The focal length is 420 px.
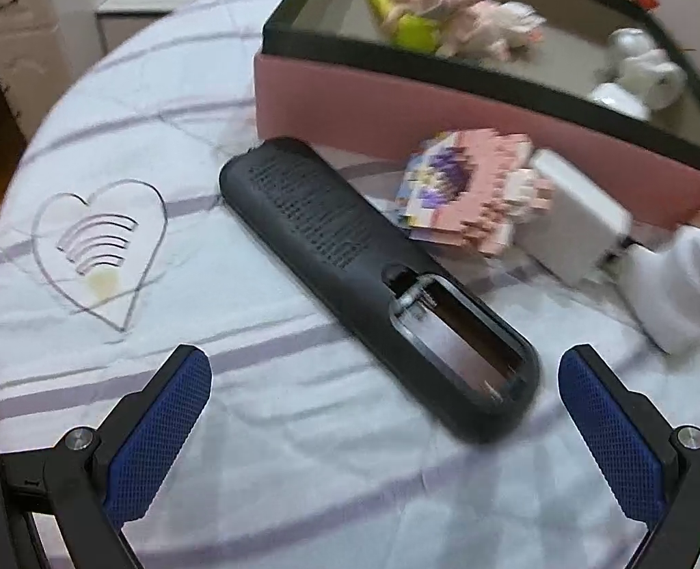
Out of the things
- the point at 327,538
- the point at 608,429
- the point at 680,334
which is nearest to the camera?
the point at 608,429

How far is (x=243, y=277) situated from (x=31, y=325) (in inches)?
3.52

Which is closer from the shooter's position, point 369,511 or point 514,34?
point 369,511

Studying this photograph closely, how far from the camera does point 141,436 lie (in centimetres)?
7.6

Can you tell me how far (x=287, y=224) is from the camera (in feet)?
0.500

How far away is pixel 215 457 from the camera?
12.0 centimetres

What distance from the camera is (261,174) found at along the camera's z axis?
162 millimetres

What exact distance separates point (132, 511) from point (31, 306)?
107 millimetres

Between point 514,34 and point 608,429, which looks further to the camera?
point 514,34

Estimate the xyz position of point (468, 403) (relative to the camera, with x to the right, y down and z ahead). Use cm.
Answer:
(3.7, 3.9, 12.8)

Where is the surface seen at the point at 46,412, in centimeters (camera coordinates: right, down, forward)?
(-10.7, 4.9, 11.5)

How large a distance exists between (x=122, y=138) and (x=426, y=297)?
0.157m

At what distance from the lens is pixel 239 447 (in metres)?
0.122

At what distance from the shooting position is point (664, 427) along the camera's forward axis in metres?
0.066

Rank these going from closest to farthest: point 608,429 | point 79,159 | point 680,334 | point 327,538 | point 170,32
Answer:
point 608,429 → point 327,538 → point 680,334 → point 79,159 → point 170,32

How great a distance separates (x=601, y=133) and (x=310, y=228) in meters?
0.131

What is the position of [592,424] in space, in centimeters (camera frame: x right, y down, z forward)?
(5.7, 3.6, 8.6)

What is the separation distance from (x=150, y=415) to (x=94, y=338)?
6.9 cm

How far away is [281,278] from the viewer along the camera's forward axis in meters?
0.152

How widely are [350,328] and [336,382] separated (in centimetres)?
1.9

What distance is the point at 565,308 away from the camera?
0.161 metres

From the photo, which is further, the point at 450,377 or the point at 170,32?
the point at 170,32

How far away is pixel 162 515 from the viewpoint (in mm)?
108
